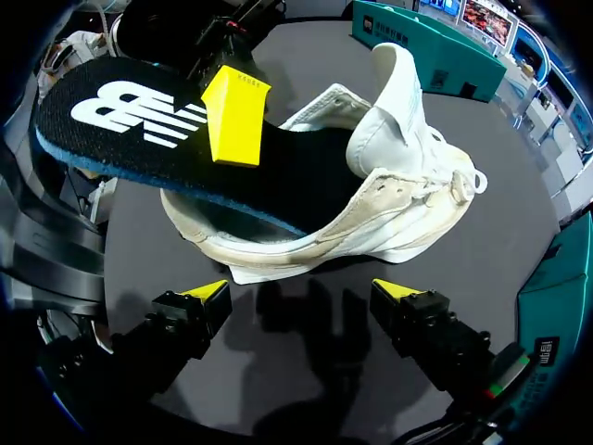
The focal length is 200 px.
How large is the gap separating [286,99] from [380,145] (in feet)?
0.86

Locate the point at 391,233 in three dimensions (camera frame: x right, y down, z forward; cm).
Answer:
(6.0, 1.3, 12.0)

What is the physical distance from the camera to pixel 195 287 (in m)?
0.18

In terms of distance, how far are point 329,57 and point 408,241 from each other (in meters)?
0.43

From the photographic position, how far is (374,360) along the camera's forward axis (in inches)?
5.47

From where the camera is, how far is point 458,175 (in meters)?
0.12

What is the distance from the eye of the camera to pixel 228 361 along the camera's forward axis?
14.6cm

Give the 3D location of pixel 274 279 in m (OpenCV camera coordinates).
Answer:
(-0.024, 0.061, 0.175)

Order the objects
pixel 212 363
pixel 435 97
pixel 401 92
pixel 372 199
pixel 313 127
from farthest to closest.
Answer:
1. pixel 435 97
2. pixel 212 363
3. pixel 313 127
4. pixel 372 199
5. pixel 401 92

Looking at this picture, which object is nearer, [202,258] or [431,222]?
[431,222]

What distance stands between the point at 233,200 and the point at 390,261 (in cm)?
15.4

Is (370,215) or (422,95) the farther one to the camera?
(422,95)

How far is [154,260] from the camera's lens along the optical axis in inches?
7.52

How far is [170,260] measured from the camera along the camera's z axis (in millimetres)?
190

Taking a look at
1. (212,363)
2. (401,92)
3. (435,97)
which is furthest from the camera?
(435,97)

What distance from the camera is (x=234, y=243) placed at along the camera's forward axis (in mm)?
103

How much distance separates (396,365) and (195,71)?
0.29 metres

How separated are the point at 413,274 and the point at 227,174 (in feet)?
0.61

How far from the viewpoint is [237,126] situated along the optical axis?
0.07 m

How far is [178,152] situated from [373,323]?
193 millimetres

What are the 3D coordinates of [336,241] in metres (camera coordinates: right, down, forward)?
(0.019, 0.014, 0.100)

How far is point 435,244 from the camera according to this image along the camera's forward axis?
0.576 feet

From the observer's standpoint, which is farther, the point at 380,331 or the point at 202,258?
the point at 202,258
